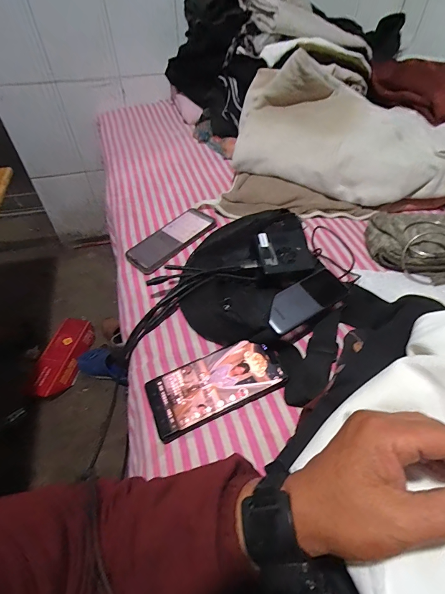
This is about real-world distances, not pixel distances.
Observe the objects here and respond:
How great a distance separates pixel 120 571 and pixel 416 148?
2.443ft

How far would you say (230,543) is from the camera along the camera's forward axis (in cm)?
20.9

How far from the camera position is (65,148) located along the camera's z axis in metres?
1.089

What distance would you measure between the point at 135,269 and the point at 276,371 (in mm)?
299

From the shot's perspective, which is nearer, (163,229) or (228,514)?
(228,514)

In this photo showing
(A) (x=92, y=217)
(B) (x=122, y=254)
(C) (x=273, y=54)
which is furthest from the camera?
(A) (x=92, y=217)

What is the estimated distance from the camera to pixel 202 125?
0.822 m

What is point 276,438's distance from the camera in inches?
13.57

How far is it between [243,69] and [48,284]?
1006 mm

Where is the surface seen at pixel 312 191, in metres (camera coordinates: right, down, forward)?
(0.169, -0.200, 0.596)

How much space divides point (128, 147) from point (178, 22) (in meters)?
0.423

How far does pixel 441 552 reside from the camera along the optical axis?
0.200 m

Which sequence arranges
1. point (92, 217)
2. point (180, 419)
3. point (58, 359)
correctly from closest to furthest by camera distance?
point (180, 419) → point (58, 359) → point (92, 217)

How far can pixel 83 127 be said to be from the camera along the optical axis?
105.6cm

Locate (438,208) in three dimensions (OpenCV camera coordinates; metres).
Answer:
(0.429, -0.176, 0.627)

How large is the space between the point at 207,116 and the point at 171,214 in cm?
37.4

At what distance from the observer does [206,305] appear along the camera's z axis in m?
0.449

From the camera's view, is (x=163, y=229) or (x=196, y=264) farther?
(x=163, y=229)

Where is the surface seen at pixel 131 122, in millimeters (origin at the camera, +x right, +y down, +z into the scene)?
(-266, -511, 925)

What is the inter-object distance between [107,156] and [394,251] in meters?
0.734

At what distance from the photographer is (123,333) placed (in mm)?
489

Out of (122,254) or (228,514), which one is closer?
(228,514)

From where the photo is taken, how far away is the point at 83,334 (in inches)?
42.35
